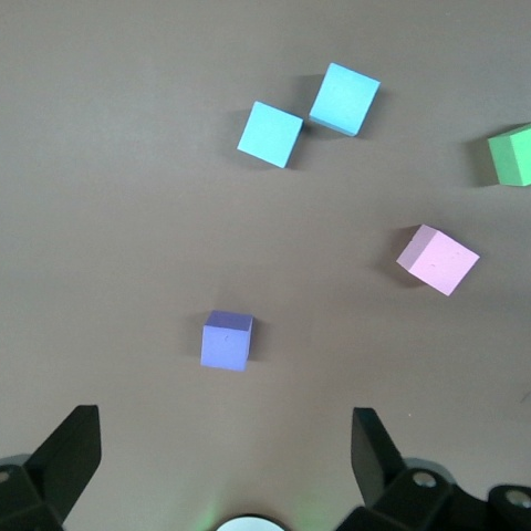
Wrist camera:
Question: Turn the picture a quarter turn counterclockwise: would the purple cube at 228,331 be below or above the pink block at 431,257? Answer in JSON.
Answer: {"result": "below"}

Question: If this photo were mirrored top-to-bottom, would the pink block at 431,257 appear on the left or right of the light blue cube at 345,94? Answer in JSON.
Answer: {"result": "right"}

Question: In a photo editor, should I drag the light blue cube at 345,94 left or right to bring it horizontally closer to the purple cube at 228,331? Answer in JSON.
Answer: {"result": "left"}

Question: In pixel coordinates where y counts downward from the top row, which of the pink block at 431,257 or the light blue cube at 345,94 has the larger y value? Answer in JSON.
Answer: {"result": "the pink block"}

